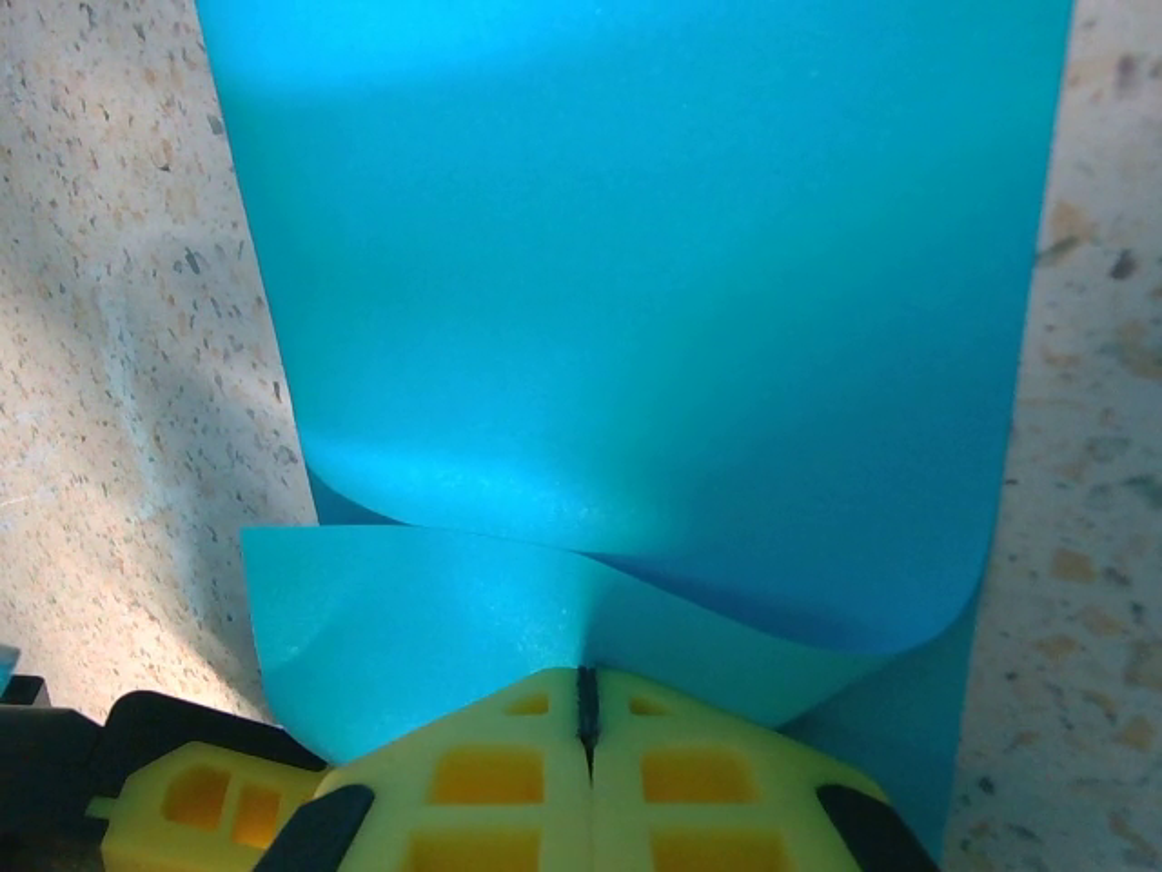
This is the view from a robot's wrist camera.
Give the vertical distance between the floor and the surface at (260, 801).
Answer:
Its height is 0.8 inches.
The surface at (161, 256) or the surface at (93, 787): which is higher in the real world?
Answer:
It's the surface at (93, 787).
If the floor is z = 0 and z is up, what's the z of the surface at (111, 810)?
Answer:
Its height is 1.6 inches.
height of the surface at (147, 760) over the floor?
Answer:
Its height is 1.3 inches.
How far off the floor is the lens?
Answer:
It's 2.5 inches up.
